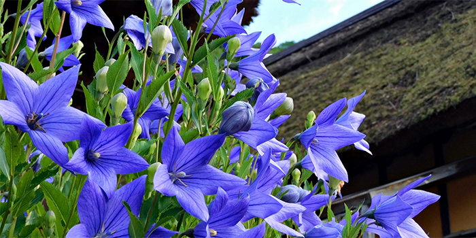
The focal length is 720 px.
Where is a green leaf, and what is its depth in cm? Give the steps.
Location: (213, 76)
Endpoints: (209, 53), (217, 100)
Span in the image = √((217 − 209)² + (100 − 53)²) = 48 px
Physical span ≈ 3.1 cm
Depth = focal length × physical span / span in the image = 720 × 3.1 / 48 = 46.5 cm
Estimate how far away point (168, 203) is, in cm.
44.1
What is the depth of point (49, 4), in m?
0.54
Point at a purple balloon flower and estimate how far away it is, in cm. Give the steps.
Location: (192, 172)
Endpoints: (173, 127), (208, 218)
Span in the image = √((208 − 173)² + (218 − 127)²) = 97 px
Physical span ≈ 6.0 cm
Depth = focal length × physical span / span in the image = 720 × 6.0 / 97 = 44.5 cm
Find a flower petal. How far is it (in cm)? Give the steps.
Location: (211, 179)
Endpoints: (181, 179), (245, 182)
Span in the image = √((245 − 181)² + (182 − 179)²) = 64 px
Physical span ≈ 4.1 cm
Depth = focal length × physical span / span in the image = 720 × 4.1 / 64 = 46.1 cm
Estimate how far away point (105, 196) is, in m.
0.44
